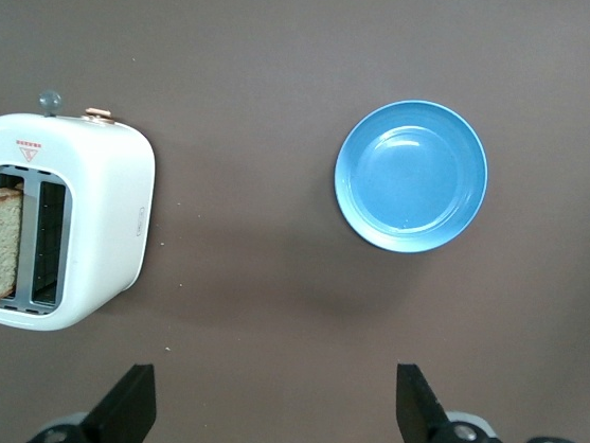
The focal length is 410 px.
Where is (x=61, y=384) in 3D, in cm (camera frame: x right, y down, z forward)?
(-35.1, 24.5, 62.3)

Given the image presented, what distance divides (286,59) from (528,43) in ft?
1.03

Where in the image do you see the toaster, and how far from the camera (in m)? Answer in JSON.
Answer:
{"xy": [63, 218], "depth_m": 0.411}

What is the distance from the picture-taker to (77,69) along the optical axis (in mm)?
542

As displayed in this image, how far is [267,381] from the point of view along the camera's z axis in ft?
2.01

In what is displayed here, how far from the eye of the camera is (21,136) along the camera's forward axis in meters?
0.40

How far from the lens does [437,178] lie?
54.4cm

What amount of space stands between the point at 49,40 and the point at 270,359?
53.0 cm

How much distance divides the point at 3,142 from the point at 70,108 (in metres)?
0.17

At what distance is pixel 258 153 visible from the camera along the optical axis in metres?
0.55

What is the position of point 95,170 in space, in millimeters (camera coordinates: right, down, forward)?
(-197, -51, 409)

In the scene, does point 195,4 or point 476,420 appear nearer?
point 195,4

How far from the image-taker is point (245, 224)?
0.57 metres

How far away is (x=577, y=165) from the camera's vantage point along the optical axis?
1.787ft

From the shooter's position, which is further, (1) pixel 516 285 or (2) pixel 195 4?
(1) pixel 516 285

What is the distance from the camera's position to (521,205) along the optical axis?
55.6cm

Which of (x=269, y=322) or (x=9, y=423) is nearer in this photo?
(x=269, y=322)

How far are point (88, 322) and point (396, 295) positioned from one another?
0.45m
